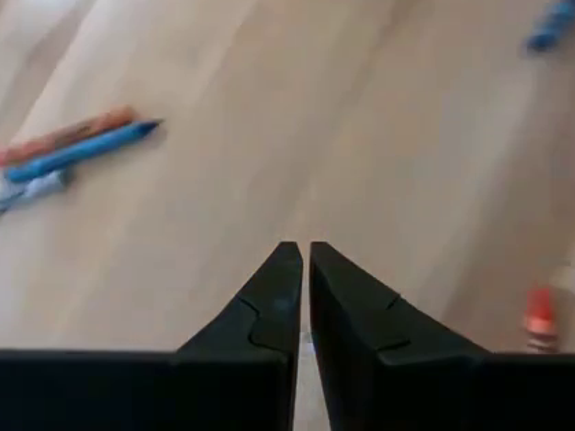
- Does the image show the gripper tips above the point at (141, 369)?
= yes
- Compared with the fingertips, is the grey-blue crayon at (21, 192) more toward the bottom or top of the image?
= top
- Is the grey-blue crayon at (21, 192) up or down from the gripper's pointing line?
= down
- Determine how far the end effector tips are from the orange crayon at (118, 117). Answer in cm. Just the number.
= 16
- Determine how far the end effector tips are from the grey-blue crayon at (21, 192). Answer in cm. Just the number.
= 19
